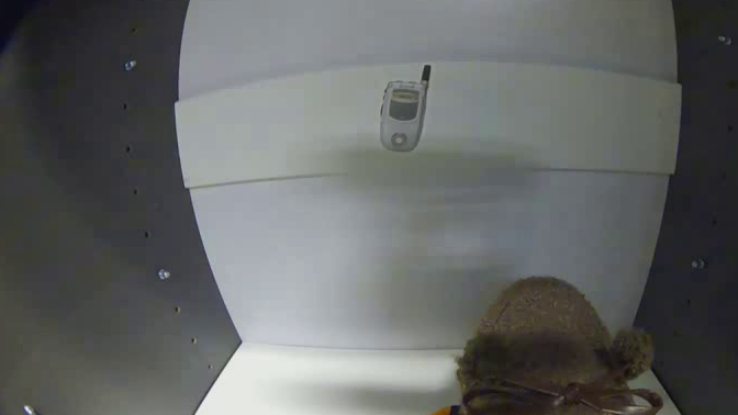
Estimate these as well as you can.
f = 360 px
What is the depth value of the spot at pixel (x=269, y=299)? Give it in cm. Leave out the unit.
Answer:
27.4
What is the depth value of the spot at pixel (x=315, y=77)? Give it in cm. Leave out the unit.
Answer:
20.8
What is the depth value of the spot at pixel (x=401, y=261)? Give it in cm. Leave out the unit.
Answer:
23.7
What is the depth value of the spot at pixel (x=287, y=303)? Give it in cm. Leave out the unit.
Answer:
27.1
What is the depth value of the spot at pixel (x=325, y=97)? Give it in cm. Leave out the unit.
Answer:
21.0
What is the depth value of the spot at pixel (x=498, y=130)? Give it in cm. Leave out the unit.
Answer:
19.5
